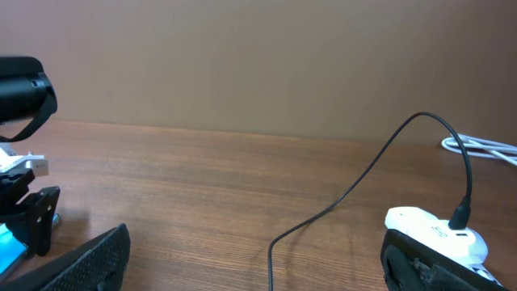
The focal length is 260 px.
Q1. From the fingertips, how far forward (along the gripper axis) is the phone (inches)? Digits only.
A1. 5.7

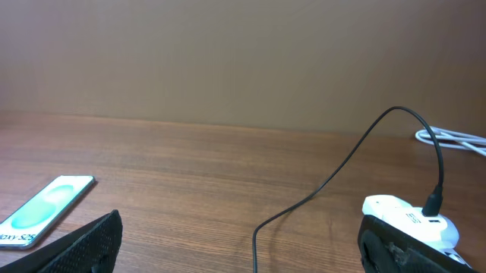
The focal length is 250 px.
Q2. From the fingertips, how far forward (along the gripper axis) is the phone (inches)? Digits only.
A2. 6.9

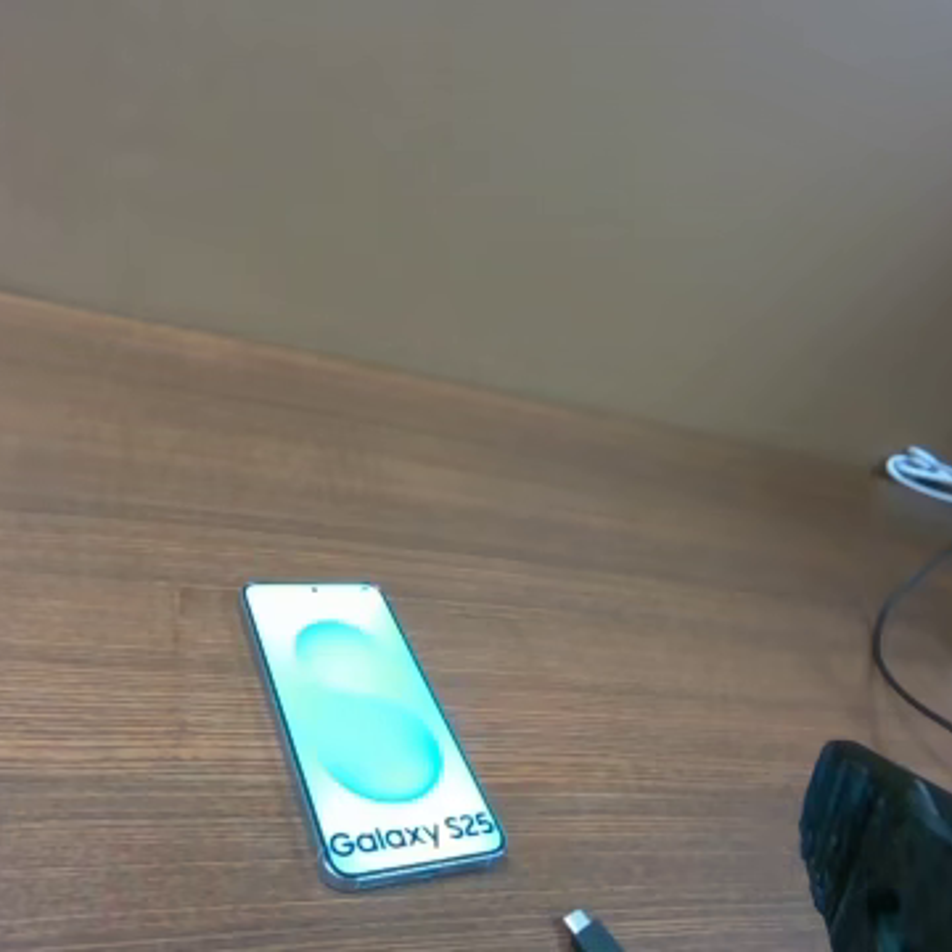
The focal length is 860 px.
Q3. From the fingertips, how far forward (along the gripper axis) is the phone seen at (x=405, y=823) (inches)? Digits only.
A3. 5.7

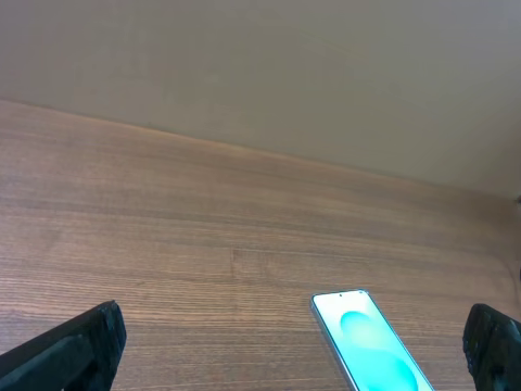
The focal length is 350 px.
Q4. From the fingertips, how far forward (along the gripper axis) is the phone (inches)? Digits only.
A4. 5.4

